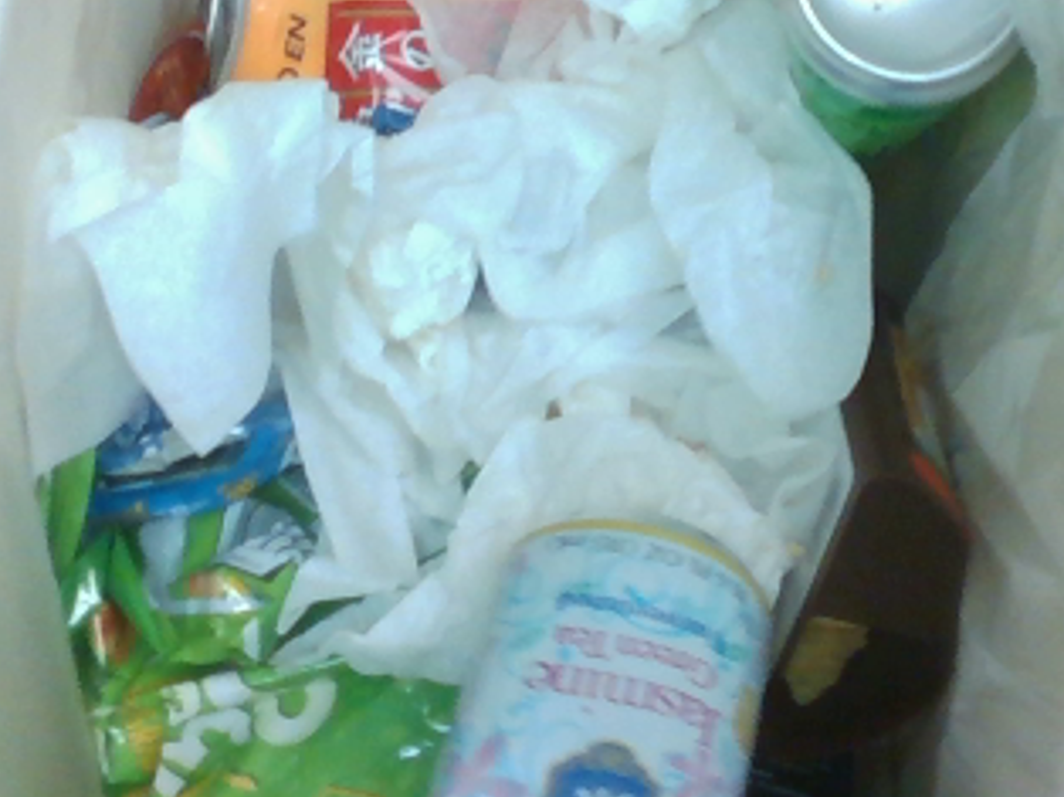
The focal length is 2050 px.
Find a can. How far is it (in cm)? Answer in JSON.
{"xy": [591, 788], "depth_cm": 37.2}
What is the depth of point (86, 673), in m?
0.460
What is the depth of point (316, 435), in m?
0.452
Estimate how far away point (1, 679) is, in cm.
40.1
